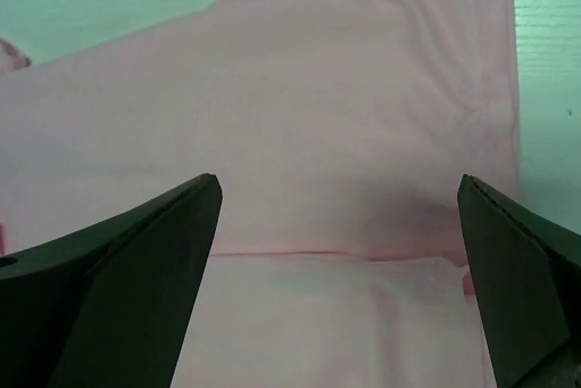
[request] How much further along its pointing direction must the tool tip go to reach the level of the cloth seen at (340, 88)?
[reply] Still 107mm.
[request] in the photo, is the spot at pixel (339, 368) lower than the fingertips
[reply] Yes.
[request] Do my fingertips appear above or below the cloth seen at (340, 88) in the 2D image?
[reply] In the 2D image, the fingertips are below the cloth seen at (340, 88).
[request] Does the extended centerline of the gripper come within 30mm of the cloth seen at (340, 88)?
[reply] No.
